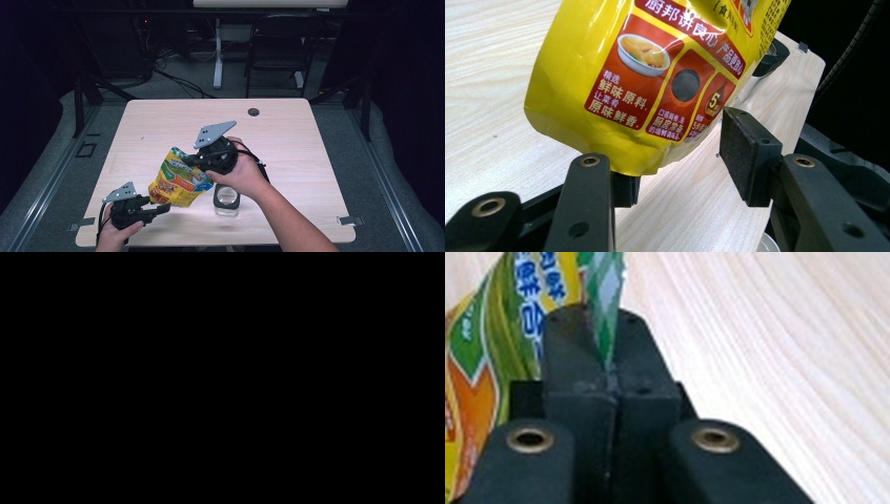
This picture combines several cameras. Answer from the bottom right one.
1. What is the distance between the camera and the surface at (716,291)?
Approximately 44.4 cm.
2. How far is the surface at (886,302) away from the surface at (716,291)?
Approximately 13.1 cm.
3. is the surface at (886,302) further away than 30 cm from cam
Yes.
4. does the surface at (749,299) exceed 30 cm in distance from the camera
Yes.
